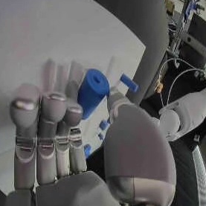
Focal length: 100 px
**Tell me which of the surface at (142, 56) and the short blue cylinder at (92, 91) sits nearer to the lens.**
short blue cylinder at (92, 91)

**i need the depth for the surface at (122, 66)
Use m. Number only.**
0.225

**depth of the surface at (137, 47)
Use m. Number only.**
0.236

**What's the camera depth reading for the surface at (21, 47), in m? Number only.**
0.067

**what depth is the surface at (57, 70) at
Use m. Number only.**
0.111

